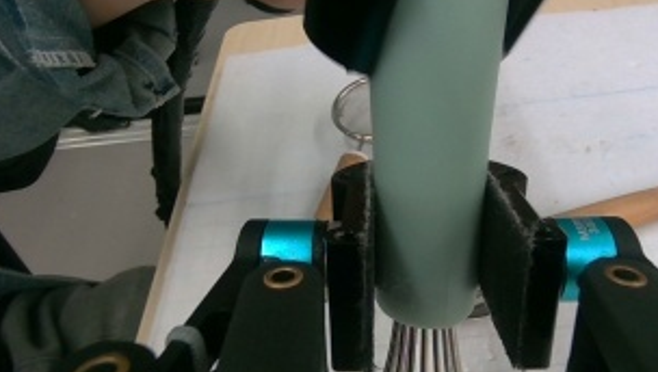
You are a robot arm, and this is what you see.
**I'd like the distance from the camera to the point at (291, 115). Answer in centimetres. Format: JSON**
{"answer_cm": 40.2}

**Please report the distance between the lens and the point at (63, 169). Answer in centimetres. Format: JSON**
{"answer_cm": 145.5}

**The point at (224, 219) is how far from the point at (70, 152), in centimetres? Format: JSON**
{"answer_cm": 137.5}

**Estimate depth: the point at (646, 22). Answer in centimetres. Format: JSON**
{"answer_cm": 41.4}

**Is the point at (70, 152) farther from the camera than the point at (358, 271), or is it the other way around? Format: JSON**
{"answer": "point at (70, 152)"}

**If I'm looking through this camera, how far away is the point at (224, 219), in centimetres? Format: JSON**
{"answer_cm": 33.6}

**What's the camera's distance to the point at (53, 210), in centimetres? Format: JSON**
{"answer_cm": 134.6}

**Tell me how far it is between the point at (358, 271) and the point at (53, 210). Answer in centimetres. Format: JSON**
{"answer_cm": 147.4}

